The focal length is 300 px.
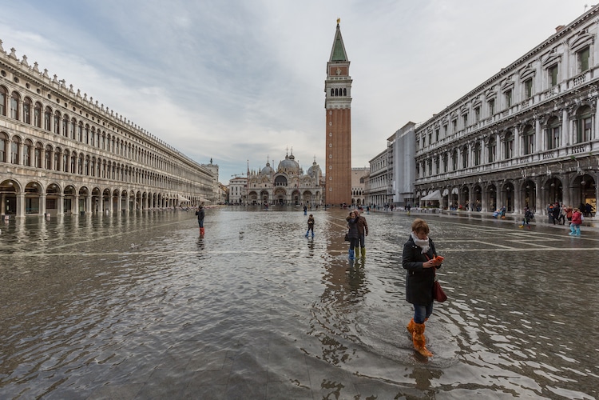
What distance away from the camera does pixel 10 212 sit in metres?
30.4

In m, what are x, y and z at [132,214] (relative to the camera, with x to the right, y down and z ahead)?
(-21.35, 1.89, 37.94)

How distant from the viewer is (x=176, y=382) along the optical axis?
3.07m

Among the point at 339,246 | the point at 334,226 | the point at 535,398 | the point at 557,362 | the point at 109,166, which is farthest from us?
the point at 109,166

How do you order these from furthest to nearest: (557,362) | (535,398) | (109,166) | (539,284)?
(109,166) > (539,284) > (557,362) > (535,398)

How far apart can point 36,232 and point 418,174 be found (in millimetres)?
53817

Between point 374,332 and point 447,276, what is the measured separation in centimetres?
399

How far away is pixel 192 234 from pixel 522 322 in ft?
48.5

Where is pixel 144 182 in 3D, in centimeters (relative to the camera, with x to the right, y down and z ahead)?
(-2955, -344, 5659)

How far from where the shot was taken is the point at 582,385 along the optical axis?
3.00m

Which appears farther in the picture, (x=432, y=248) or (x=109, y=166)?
(x=109, y=166)

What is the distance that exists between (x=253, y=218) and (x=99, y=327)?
26.4 meters

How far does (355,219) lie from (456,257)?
369cm

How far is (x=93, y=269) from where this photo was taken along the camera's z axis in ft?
25.7

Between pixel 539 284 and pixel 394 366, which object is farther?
pixel 539 284

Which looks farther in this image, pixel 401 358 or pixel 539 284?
pixel 539 284

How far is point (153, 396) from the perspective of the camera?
112 inches

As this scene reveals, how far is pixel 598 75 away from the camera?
2125cm

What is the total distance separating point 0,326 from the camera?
4348mm

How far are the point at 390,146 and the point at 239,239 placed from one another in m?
60.8

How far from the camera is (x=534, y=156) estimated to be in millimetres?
27250

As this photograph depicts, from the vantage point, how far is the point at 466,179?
126 feet

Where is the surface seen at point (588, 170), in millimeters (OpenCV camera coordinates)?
(21325, -2153, 21859)
